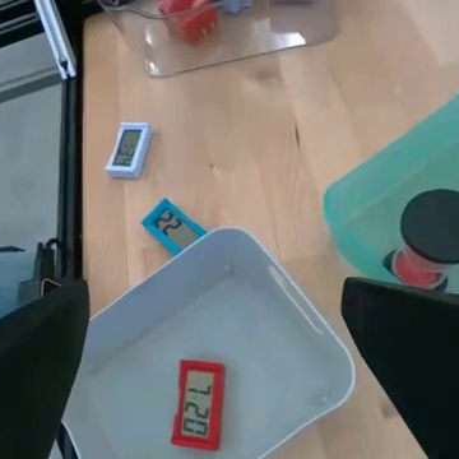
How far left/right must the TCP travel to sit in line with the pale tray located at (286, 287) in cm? right 6.4 centimeters
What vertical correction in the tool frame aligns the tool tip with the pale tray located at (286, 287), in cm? down 8.8 centimeters
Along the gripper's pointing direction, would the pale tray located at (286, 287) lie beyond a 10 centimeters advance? yes
